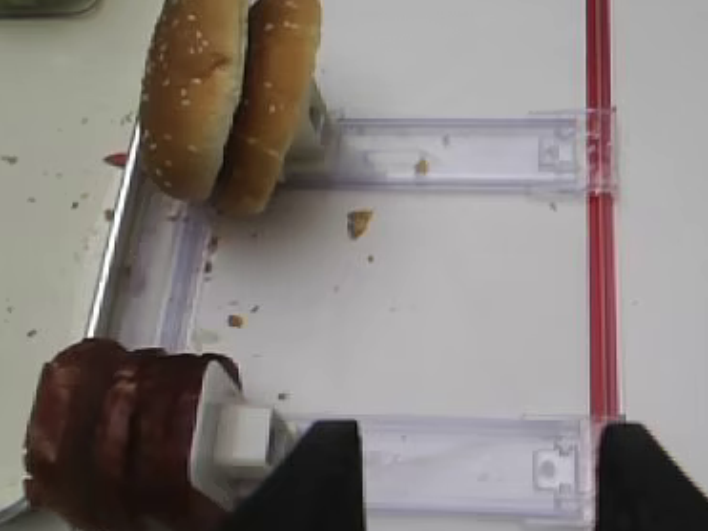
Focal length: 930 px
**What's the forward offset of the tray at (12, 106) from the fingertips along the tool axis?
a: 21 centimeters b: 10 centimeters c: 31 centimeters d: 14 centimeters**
c: 31 centimeters

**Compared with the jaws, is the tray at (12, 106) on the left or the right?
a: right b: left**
b: left

